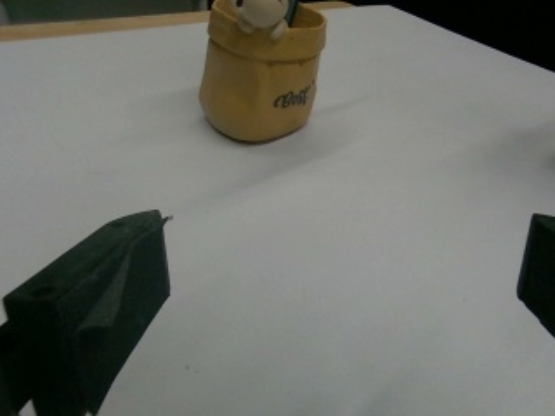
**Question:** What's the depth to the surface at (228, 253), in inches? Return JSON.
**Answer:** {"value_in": 7.6}

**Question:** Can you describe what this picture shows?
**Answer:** A yellowish-tan container with a small figure at its rim stands on a white surface, with dark gripper fingers at the left and right edges.

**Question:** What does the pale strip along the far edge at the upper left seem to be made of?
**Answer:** Wood, by the look of it

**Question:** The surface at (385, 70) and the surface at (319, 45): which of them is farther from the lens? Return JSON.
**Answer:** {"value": "surface at (385, 70)"}

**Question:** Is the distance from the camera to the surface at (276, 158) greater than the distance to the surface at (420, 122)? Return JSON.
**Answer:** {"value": false}

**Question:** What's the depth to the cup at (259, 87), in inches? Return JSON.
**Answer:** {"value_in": 9.4}

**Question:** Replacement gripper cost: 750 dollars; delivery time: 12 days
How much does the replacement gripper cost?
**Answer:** 750 dollars

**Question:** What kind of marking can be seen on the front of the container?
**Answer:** It has dark, cursive-style lettering on it.

